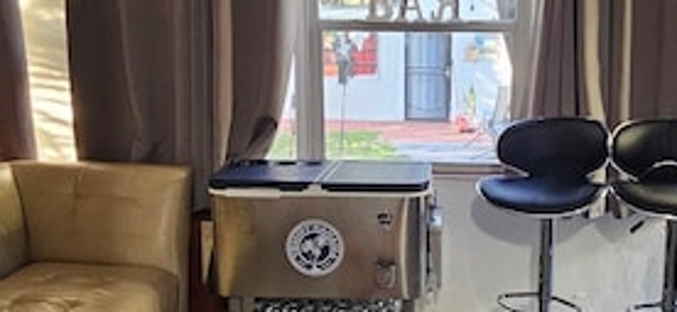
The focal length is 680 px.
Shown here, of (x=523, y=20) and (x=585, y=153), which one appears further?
(x=523, y=20)

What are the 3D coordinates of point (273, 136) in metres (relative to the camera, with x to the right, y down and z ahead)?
(-0.26, -0.08, 2.97)

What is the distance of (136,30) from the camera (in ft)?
9.83

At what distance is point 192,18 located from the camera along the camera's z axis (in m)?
2.93

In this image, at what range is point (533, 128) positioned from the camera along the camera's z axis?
7.97 ft

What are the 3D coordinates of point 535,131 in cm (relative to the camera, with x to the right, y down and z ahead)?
(73, -9, 243)

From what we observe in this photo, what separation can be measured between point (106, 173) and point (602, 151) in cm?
193

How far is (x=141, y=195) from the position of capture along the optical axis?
280 centimetres

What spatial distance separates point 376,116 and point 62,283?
139 centimetres

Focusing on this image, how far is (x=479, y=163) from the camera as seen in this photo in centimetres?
298

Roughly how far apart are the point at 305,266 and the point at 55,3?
5.39 feet

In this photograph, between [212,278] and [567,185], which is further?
[212,278]

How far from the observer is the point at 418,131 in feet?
9.99

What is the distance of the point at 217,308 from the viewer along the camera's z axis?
3003 mm

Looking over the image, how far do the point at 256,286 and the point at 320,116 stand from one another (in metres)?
0.83

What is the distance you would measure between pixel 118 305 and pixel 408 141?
1360 millimetres

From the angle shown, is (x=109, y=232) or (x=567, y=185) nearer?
(x=567, y=185)

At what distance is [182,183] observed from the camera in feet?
9.36

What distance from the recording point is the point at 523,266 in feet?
9.63

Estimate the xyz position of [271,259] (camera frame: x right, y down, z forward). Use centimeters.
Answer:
(-24, 38, 263)

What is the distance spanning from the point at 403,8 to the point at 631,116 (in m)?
1.07
